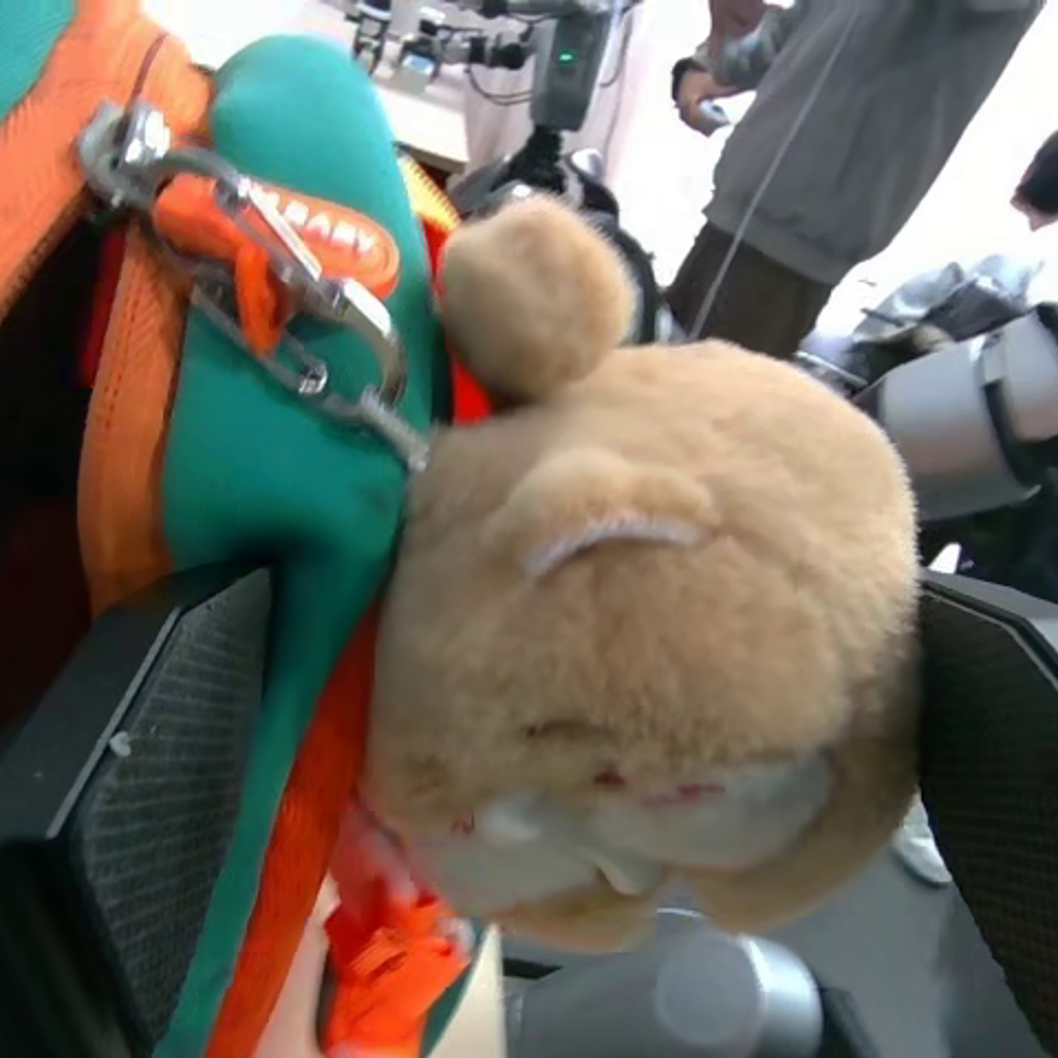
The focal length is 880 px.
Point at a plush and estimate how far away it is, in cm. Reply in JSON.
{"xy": [657, 642], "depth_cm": 8.5}
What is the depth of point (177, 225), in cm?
8.6
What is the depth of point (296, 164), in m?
0.10
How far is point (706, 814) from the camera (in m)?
0.09
